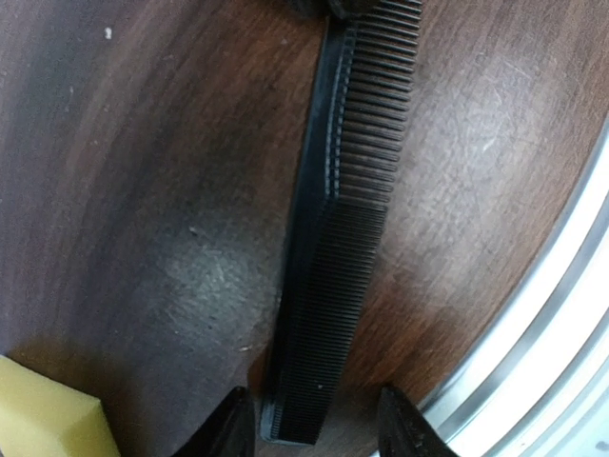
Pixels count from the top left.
left or right from the fingertips to the yellow sponge block: left
wrist-cam fingertip alignment to the black comb located at column 354, row 135: 0 in right, 3 in up
